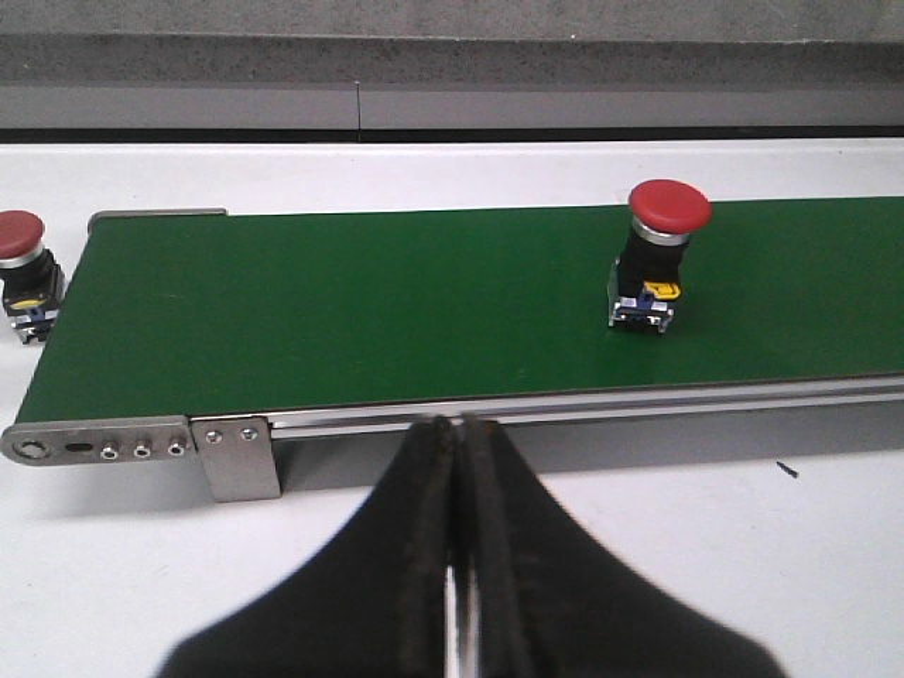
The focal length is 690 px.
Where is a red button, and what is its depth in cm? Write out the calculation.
Location: (670, 205)
Edge pixels: (630, 206), (711, 206)
Apparent size = 711 - 630 = 81 px
Physical size ≈ 3.8 cm
Depth = focal length * physical size / apparent size = 690 * 3.8 / 81 = 32.4 cm
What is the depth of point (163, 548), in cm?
34.0
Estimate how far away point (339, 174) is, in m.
0.571
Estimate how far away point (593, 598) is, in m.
0.067
